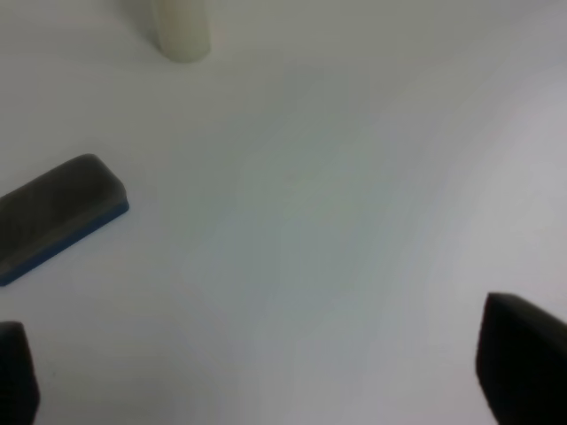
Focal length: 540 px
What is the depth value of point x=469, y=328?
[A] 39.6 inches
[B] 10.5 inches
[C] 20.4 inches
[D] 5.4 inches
B
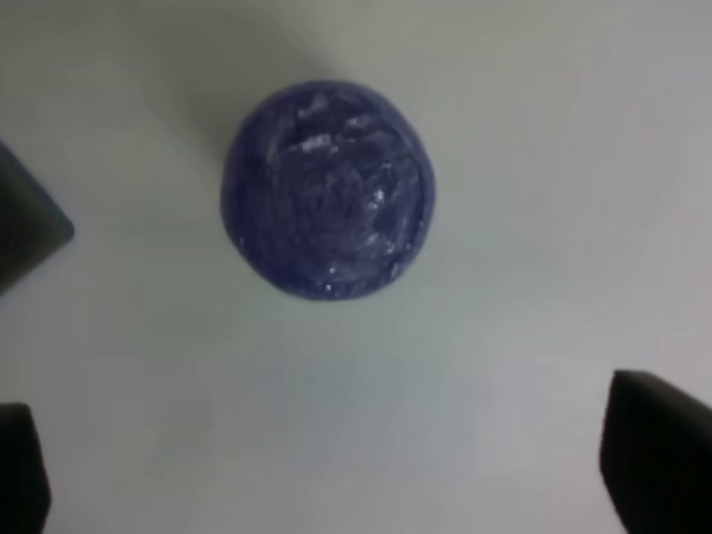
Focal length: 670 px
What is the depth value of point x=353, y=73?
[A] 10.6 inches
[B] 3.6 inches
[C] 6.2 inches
A
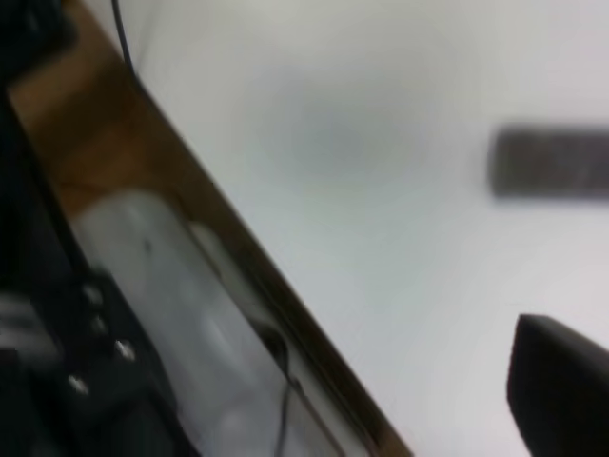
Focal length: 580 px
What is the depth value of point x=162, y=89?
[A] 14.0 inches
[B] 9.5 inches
A
